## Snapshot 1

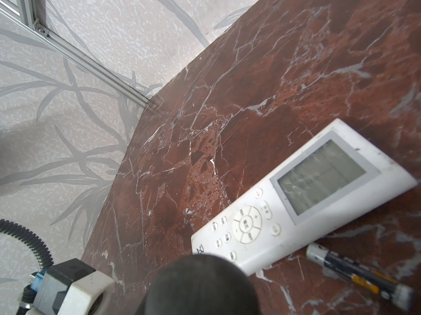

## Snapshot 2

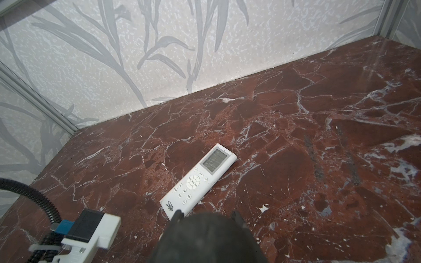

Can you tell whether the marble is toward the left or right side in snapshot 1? right
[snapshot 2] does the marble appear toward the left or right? right
